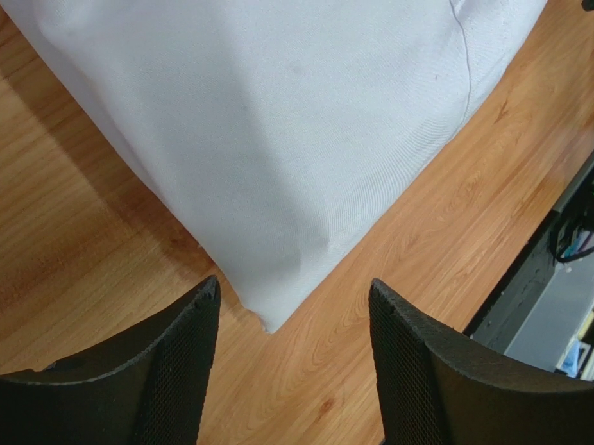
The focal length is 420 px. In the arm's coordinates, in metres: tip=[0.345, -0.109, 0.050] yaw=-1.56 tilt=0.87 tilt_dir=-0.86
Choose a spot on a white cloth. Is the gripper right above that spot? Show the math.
White cloth: at (276, 108)
Going straight down, the gripper lands at: (284, 282)
Gap right in the picture ~ -0.008 m
Gap up in the picture ~ 0.062 m
Picture right, in the arm's axes = (cos(yaw), sin(yaw)) = (cos(-1.56), sin(-1.56)) = (0.011, -1.000)
Picture up, in the arm's axes = (-sin(yaw), cos(yaw)) = (1.000, 0.011)
Move = gap right * picture right + gap up * picture up = -0.008 * (0.011, -1.000) + 0.062 * (1.000, 0.011) = (0.062, 0.009) m
Goal = tip + move = (0.345, -0.109) + (0.062, 0.009) = (0.407, -0.100) m
Distance to move = sqrt(0.062**2 + 0.009**2) = 0.063 m
Lined up (within 0.02 m)? 0.063 >= 0.02, so no
